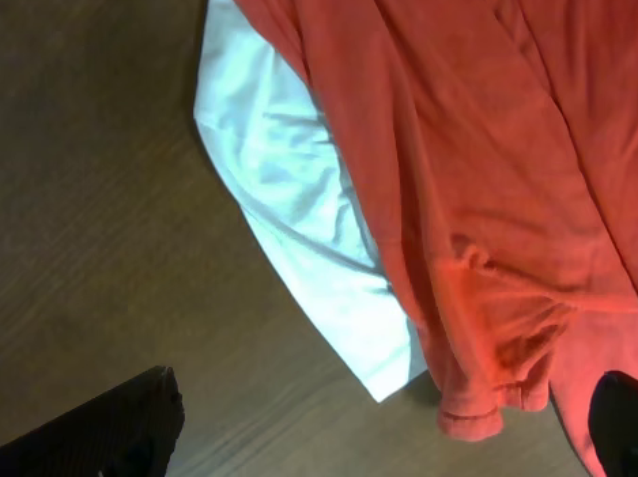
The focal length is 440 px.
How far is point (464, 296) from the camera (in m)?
0.264
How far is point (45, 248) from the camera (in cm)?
28.7
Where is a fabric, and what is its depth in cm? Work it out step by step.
Position in the image: (270, 146)
Endpoints: (205, 28), (403, 384)
Size in pixels = √((403 - 205)² + (384 - 28)²) = 407 px
Actual size ≈ 25.2 cm
Depth = focal length × actual size / size in pixels = 440 × 25.2 / 407 = 27.2 cm
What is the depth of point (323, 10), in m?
0.236
